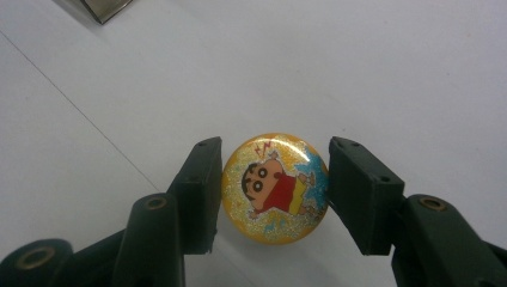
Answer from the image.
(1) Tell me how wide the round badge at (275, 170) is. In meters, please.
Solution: 0.035
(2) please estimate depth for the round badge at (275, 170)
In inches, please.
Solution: 3.4
